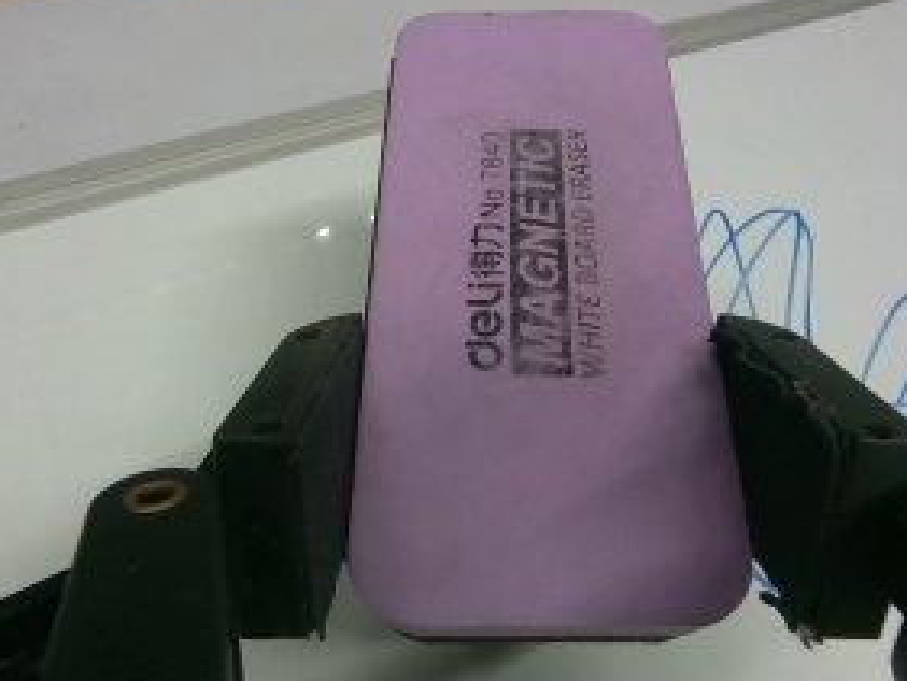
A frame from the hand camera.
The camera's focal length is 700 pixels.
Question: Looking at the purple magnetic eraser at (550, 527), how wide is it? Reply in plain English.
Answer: The estimated width of the purple magnetic eraser at (550, 527) is 4.4 cm.

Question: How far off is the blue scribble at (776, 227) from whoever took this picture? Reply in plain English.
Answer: The range from the camera to the blue scribble at (776, 227) is 20.9 cm.

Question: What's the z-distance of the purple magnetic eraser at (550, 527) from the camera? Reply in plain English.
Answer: Looking through the camera, the purple magnetic eraser at (550, 527) is about 8.1 cm away.

